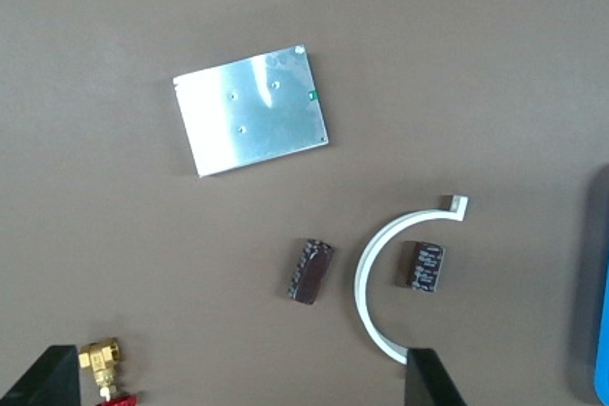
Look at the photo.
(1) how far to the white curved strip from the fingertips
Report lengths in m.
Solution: 0.442
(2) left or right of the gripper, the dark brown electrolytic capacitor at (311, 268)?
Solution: right
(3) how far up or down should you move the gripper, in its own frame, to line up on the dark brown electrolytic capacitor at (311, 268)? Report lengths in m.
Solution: down 0.073
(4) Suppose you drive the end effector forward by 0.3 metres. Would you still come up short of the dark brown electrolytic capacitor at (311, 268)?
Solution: yes
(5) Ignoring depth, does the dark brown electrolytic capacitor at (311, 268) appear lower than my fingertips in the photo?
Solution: no
